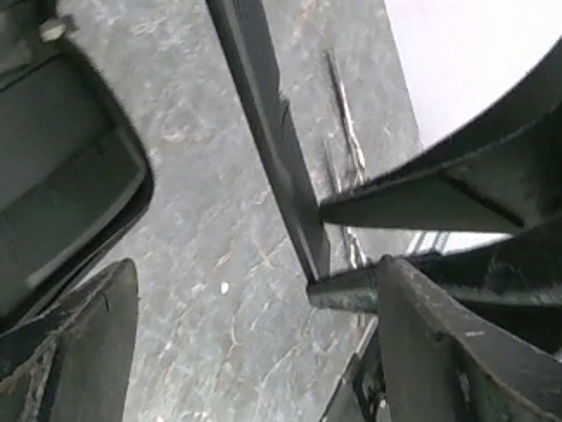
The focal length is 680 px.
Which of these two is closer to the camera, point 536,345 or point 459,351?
point 459,351

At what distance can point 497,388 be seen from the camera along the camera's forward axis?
8.0 centimetres

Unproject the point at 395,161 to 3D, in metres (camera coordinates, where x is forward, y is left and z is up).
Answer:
(0.745, -0.124, 0.054)

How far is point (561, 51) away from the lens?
17.3 centimetres

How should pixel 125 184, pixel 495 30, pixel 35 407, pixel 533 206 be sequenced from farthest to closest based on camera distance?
pixel 495 30 > pixel 125 184 > pixel 533 206 > pixel 35 407

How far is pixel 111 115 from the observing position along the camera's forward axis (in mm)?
340

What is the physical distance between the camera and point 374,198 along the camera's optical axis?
22.7 cm

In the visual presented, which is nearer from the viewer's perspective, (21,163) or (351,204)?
(351,204)

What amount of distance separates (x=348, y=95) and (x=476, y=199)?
0.445 meters

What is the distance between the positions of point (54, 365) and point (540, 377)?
0.205ft

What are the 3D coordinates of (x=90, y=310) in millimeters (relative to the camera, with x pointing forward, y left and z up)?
(110, 31, -16)

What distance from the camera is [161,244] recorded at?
38.5 cm

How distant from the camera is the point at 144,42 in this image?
1.284 feet

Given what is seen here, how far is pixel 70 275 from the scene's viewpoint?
0.307 meters

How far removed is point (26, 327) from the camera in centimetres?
10.3

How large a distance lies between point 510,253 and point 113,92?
0.229 m

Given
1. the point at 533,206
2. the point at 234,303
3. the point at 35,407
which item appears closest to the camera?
the point at 35,407

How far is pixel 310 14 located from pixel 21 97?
13.83 inches

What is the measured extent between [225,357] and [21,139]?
7.81 inches

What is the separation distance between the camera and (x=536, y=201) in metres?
0.212

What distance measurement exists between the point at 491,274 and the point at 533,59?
0.668 metres

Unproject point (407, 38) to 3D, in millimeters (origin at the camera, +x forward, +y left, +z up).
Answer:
(813, -151, 207)

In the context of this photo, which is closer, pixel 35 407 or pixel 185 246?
pixel 35 407
